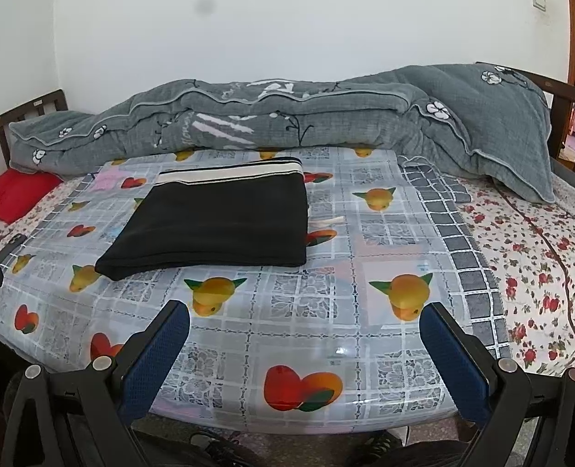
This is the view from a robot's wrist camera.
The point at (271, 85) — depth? 28.4 in
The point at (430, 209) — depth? 18.1 in
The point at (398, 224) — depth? 17.0 in
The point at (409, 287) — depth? 12.6 in
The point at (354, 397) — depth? 9.8 in
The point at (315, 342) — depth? 11.5 in
